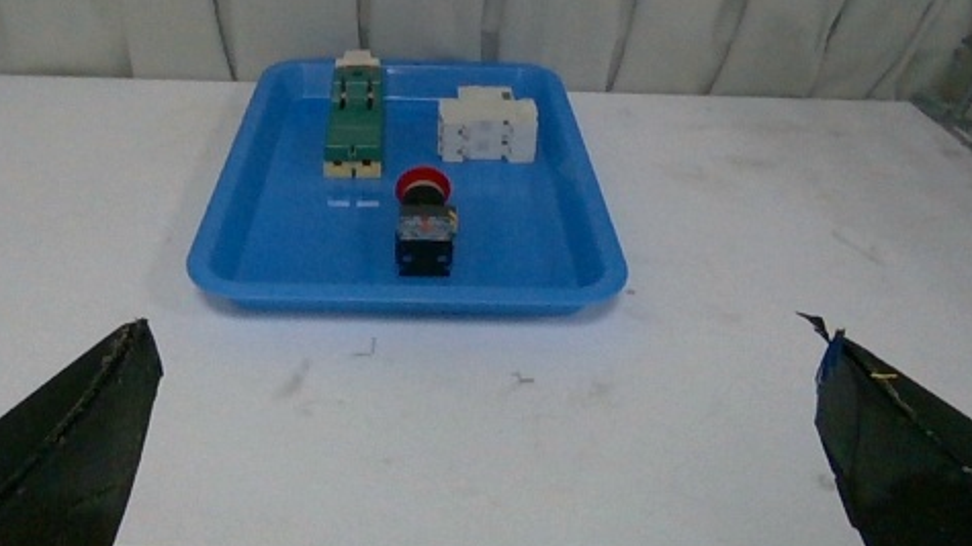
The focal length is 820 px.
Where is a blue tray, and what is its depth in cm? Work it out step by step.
Pixel: (291, 238)
Endpoints: (217, 183), (600, 192)
Span in pixels = √((600 - 217)² + (192 - 183)²) = 383 px
Actual span ≈ 25.9 cm
Depth = focal length × actual span / span in pixels = 820 × 25.9 / 383 = 55.5 cm
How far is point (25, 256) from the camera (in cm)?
53.4
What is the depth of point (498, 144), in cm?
63.4
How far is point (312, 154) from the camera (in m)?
0.648
